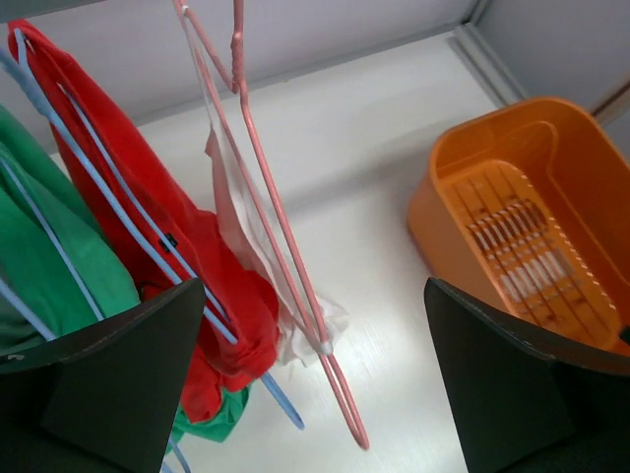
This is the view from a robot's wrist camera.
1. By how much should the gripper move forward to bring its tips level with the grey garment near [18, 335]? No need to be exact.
0.09 m
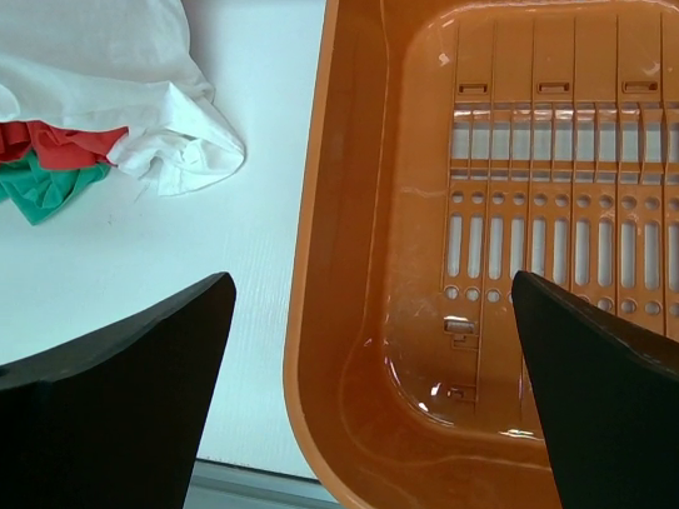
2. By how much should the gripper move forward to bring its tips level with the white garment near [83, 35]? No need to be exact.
0.25 m
